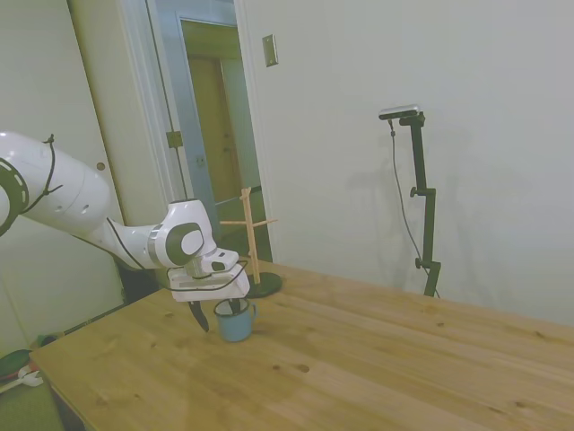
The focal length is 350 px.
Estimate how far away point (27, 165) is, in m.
0.460
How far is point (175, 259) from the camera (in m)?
0.714
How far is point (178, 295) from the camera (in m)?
0.883
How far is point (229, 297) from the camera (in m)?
0.850
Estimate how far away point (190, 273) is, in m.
0.824
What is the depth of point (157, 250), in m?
0.710
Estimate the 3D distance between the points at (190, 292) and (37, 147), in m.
0.492
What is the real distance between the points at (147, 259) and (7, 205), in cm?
35.2
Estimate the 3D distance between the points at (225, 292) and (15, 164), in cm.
50.7
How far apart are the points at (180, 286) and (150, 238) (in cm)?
20.2
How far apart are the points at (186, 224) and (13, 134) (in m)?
0.342
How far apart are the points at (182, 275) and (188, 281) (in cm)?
2.2
